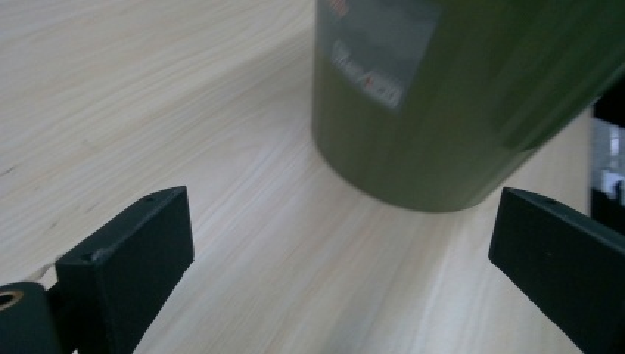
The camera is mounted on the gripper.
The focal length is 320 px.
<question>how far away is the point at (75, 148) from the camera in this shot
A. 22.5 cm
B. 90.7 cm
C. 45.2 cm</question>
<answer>A.</answer>
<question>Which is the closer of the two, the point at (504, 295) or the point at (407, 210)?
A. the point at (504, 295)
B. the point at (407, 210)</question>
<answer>A.</answer>
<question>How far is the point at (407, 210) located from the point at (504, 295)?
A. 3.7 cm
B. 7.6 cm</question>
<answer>B.</answer>
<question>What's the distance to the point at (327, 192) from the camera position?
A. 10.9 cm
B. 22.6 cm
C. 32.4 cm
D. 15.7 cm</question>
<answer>B.</answer>
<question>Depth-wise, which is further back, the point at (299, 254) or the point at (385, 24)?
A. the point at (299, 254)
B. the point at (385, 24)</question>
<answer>A.</answer>
